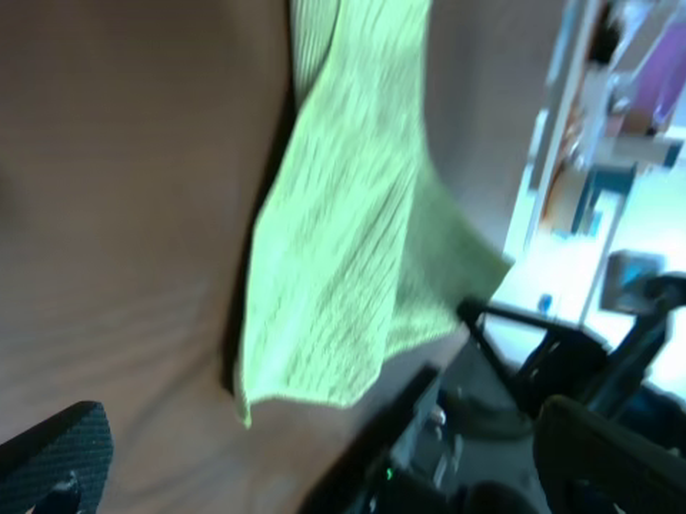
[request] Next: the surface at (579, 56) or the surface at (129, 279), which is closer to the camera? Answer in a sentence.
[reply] Between the surface at (579, 56) and the surface at (129, 279), the one closer to the camera is the surface at (129, 279).
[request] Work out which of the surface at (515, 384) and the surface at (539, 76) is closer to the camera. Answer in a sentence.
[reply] Of the surface at (515, 384) and the surface at (539, 76), the one in front from the camera's view is the surface at (515, 384).
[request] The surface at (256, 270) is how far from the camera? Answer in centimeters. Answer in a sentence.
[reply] In this image, the depth of the surface at (256, 270) is roughly 22.0 cm.
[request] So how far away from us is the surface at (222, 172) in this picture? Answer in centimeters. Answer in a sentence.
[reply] Seen from the camera, the surface at (222, 172) lies at a depth of 18.6 cm.
